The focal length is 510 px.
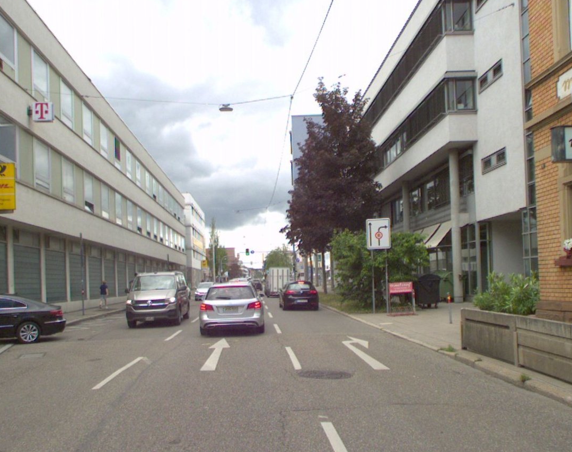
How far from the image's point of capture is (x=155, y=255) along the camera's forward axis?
4824 centimetres

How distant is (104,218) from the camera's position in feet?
106

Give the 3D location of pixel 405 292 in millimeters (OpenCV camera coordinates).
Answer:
(4309, 2444, 19173)

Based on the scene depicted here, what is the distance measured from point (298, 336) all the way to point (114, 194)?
25660 millimetres

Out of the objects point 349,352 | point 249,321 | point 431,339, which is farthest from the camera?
point 249,321

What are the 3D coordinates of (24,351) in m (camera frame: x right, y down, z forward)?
(-6.52, 3.08, 12.03)

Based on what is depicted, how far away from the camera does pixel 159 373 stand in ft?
26.8

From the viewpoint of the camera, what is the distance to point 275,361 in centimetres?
905

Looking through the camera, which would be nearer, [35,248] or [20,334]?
[20,334]

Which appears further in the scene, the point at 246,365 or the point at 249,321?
the point at 249,321

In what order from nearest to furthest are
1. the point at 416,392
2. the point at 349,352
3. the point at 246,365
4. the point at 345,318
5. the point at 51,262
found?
the point at 416,392
the point at 246,365
the point at 349,352
the point at 345,318
the point at 51,262

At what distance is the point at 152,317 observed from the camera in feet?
57.5

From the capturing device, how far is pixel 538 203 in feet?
35.6

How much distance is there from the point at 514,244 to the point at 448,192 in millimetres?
4314

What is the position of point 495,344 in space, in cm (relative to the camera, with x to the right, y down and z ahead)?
(350, 200, 884)

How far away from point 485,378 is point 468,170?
58.8ft

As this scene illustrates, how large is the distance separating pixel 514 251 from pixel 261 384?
63.9ft

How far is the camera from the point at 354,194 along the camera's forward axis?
2807 centimetres

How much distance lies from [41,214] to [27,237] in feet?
4.85

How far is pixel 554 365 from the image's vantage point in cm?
716

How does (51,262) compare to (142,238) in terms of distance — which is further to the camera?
(142,238)

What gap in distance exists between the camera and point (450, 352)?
995cm

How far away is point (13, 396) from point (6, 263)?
1557cm
